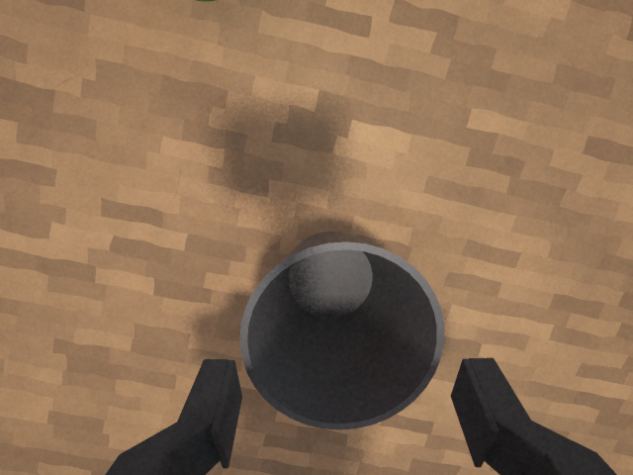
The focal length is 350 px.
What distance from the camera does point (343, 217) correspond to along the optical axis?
20.9cm

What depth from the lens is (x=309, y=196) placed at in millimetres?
206

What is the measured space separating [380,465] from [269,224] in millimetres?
187

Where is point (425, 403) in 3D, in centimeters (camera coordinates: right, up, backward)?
(7.3, -11.1, -23.8)

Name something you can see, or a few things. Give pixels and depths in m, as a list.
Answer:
- cup (341, 333): 0.202 m

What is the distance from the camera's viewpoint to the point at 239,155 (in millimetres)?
200

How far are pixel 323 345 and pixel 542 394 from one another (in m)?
0.162

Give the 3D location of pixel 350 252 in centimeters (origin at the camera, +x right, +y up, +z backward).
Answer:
(2.0, -0.9, -21.0)

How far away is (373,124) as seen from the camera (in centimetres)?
19.8

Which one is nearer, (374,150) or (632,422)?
(374,150)

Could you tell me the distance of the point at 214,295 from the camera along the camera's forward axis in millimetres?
218

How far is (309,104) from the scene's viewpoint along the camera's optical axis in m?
0.195

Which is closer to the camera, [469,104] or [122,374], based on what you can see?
[469,104]

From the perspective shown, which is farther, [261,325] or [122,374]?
[122,374]

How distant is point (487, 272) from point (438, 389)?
0.278 feet

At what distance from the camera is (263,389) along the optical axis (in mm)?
143

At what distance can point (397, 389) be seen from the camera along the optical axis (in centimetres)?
15.2

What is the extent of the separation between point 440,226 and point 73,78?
220 mm
